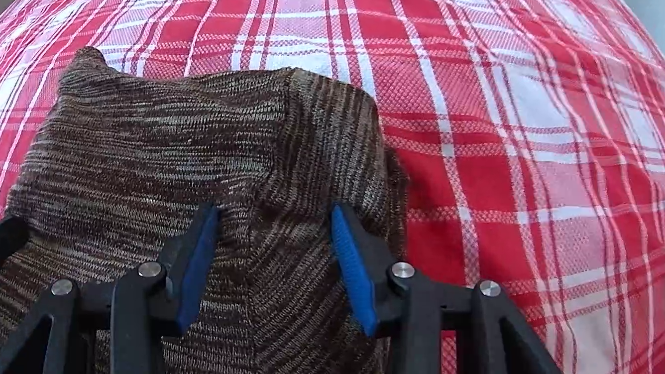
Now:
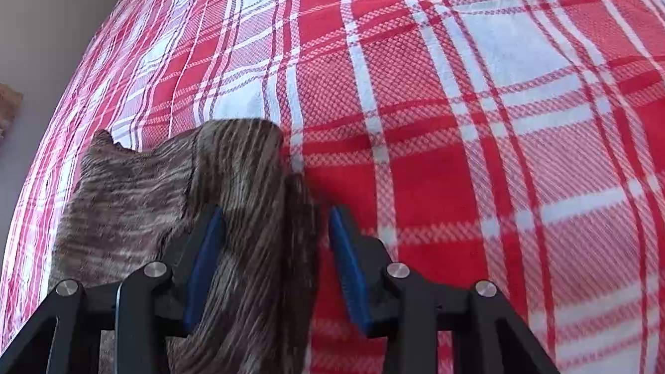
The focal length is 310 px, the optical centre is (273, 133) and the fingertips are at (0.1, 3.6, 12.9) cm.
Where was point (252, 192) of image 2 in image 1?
[355, 150]
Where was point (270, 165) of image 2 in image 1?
[367, 129]
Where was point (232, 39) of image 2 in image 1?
[271, 7]
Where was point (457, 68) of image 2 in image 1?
[499, 104]
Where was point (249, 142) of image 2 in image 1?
[347, 103]
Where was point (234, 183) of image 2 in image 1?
[330, 137]
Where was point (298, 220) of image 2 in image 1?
[395, 183]
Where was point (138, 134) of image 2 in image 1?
[137, 66]
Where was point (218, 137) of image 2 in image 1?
[315, 87]
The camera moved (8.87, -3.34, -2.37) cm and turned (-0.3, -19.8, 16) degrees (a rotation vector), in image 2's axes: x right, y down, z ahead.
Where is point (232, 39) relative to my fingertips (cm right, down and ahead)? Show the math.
Same point in image 1: (271, 7)
Lens distortion: small
Without the rotation = (271, 7) rotated by (0.3, 19.8, -16) degrees = (343, -10)
Shift in x = 343 − 232 = 111 px
Pixels from centre = 343 − 273 = 70 px
Depth = (focal length × move right − pixels from centre × move ahead) ÷ shift = (310 × 8.87 − 70 × (-2.37)) ÷ 111 = (2749.7 − (-165.9)) ÷ 111 = 2915.6 ÷ 111 = 26.3 cm
Right of the camera ≈ -3.6 cm
Down from the camera ≈ -8.3 cm
From the fingertips = (right, down, depth) − fingertips = (-3.6, -8.3, 26.3) − (0.1, 3.6, 12.9) = (-3.7, -11.9, 13.4) cm
Between the fingers? no
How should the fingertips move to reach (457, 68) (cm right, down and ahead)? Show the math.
Same point in image 1: (499, 104)
Lens distortion: too large to triangulate
Depth ≈ 12.2 cm
Right of the camera ≈ 8.5 cm
Down from the camera ≈ -3.0 cm
From the fingertips = (right, down, depth) − fingertips = (8.5, -3.0, 12.2) − (0.1, 3.6, 12.9) = (8.4, -6.6, -0.7) cm
Between the fingers? no
